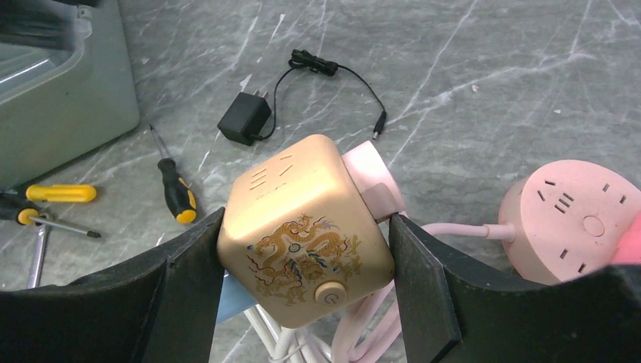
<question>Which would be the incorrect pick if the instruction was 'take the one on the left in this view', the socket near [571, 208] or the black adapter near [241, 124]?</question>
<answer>The socket</answer>
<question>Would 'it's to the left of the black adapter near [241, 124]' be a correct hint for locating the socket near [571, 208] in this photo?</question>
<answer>No</answer>
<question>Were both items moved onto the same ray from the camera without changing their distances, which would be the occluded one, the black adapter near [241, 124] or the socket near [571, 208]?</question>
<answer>The black adapter</answer>
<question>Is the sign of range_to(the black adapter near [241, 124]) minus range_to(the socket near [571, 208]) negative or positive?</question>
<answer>Positive</answer>
